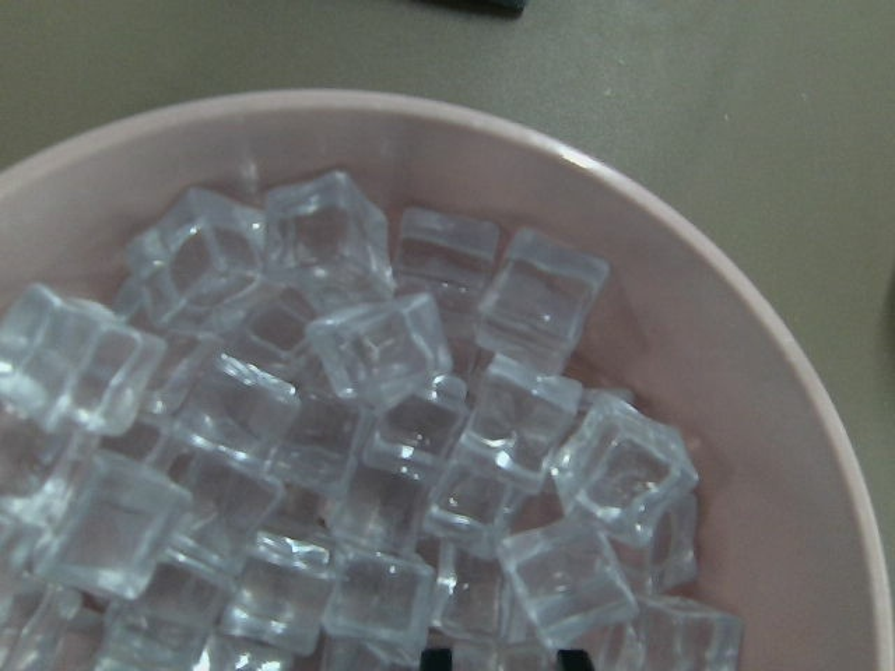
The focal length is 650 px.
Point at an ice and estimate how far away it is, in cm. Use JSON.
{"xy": [536, 304], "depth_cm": 14.6}
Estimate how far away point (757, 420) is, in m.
0.136
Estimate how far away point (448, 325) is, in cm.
14.9
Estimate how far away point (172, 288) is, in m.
0.132
